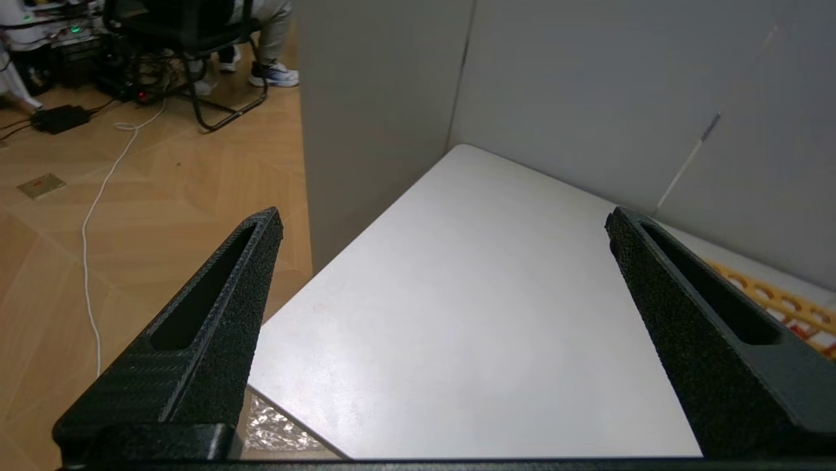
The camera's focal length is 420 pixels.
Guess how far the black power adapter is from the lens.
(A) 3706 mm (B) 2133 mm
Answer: (B)
